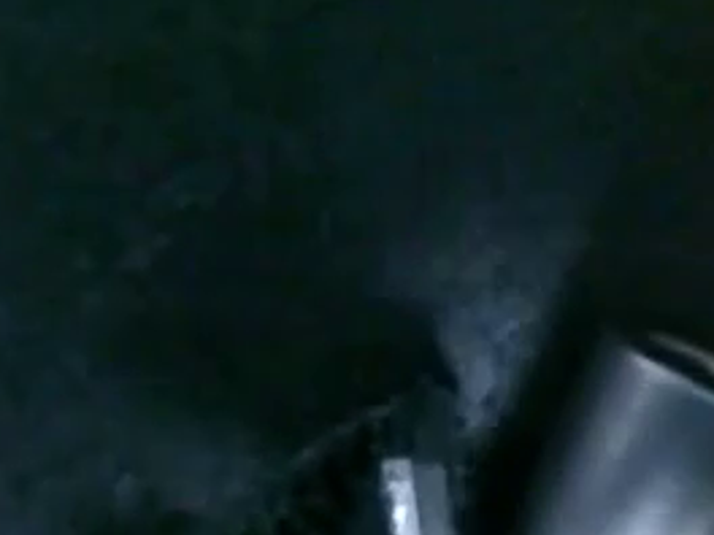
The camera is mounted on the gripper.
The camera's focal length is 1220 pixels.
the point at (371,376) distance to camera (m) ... 0.12
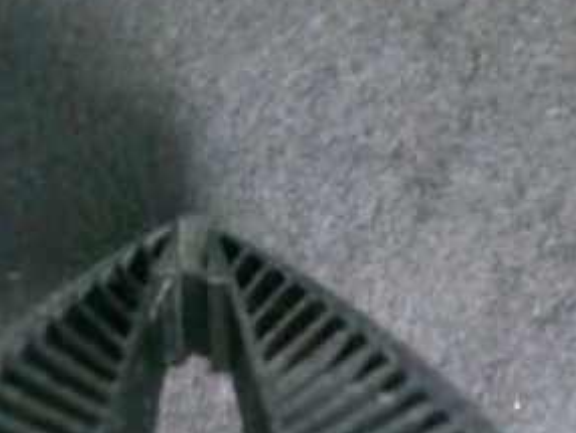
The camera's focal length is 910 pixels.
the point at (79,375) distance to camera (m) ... 0.10
